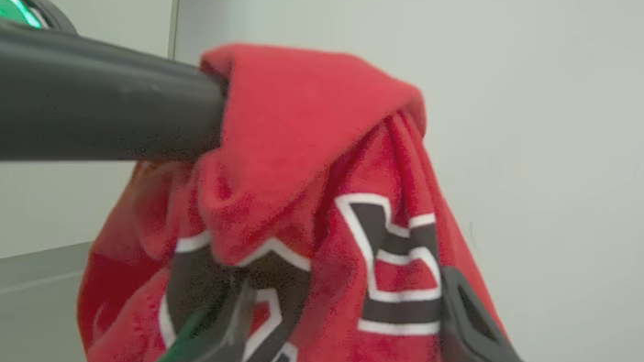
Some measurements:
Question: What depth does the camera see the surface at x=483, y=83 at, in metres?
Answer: About 0.537 m

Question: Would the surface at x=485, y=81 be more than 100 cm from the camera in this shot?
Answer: No

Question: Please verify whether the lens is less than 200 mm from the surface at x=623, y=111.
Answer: No

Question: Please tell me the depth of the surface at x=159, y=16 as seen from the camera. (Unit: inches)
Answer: About 26.4 in

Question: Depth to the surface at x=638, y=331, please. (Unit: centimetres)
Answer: About 45.4 cm

